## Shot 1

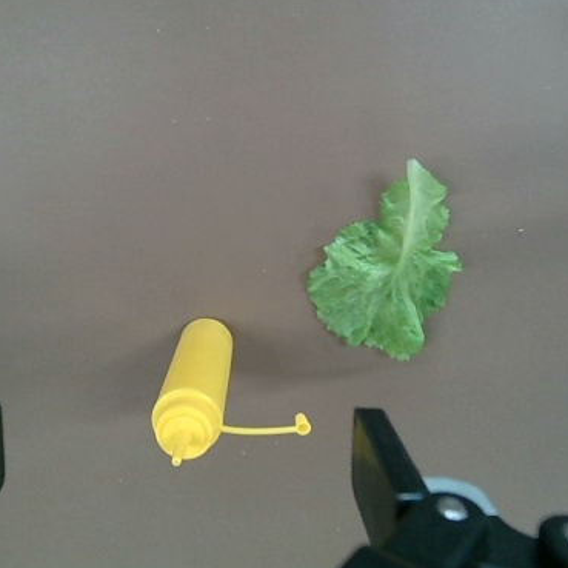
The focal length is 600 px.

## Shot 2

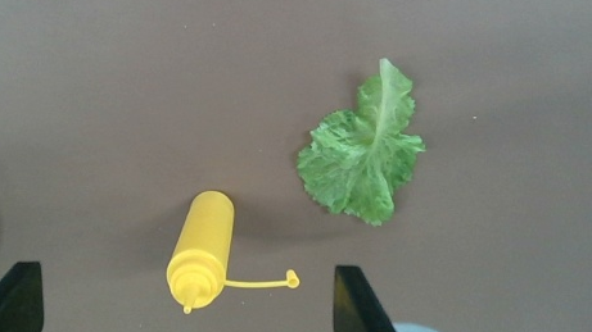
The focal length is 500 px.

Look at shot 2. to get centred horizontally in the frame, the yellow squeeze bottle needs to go right.
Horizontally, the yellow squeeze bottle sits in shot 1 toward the left.
